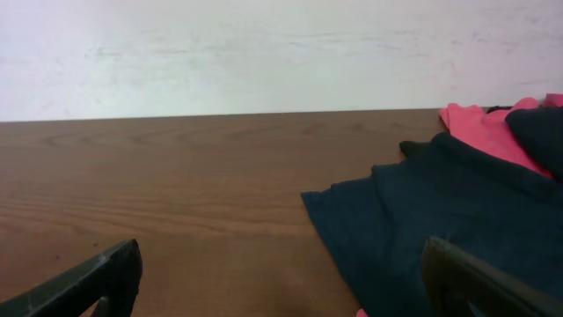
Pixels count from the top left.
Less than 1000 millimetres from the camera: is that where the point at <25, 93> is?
yes

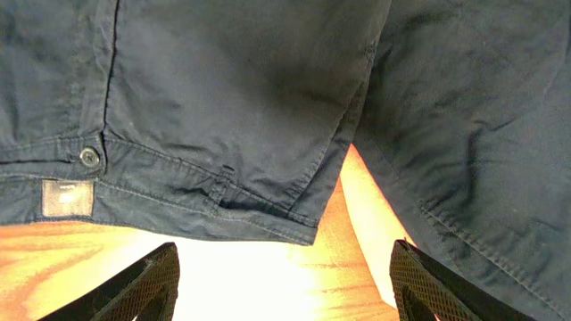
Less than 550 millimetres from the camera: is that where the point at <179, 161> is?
yes

